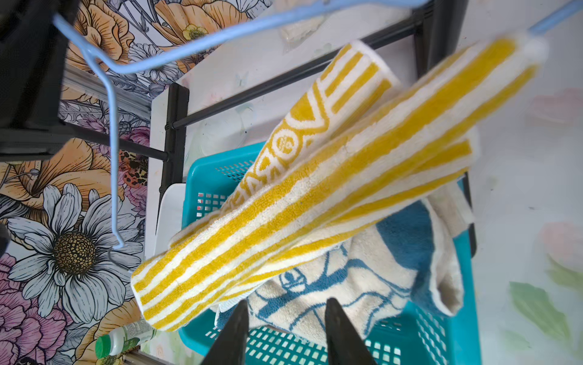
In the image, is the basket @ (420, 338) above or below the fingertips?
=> below
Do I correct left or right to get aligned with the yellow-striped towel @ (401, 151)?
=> right
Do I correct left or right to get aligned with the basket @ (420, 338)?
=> right
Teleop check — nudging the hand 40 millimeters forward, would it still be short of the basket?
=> yes
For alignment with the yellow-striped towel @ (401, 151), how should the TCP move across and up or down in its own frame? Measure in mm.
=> right by 75 millimeters; up by 49 millimeters
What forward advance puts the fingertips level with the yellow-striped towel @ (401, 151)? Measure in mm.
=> 69 millimeters
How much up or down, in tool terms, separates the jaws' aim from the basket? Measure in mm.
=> down by 143 millimeters
